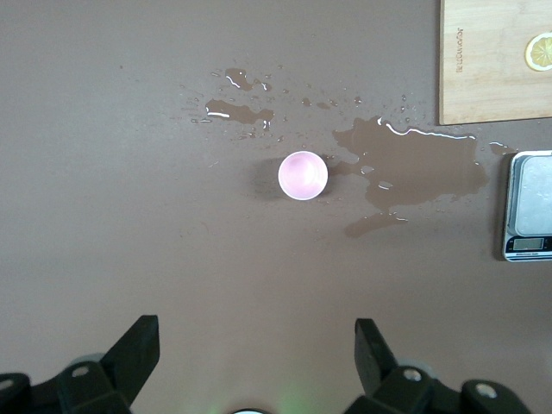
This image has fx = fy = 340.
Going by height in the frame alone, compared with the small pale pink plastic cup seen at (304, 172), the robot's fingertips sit lower.
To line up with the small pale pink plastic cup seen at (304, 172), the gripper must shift right.
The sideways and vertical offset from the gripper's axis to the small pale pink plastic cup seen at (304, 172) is 5.2 centimetres right and 9.2 centimetres up.
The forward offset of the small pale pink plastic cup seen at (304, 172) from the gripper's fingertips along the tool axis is 40.3 centimetres.
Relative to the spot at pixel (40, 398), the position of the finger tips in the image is higher.
